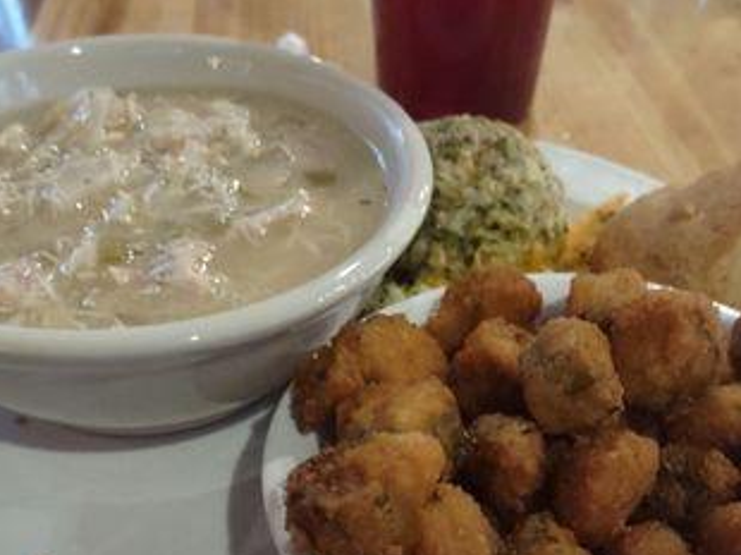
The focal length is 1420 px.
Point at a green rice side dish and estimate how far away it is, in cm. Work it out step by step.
Pixel: (481, 206)
Edge pixels: (381, 305), (531, 142)
Apparent size = sqrt((531 - 381)^2 + (305 - 142)^2) = 222 px
Real size ≈ 6.3 cm
Depth = focal length * real size / apparent size = 1420 * 6.3 / 222 = 40.3 cm
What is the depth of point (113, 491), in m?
0.351
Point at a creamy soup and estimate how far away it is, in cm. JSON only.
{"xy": [127, 209], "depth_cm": 37.7}
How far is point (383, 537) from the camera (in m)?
0.284
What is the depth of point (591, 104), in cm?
53.0
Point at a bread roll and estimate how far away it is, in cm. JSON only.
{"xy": [725, 233], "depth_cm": 38.2}
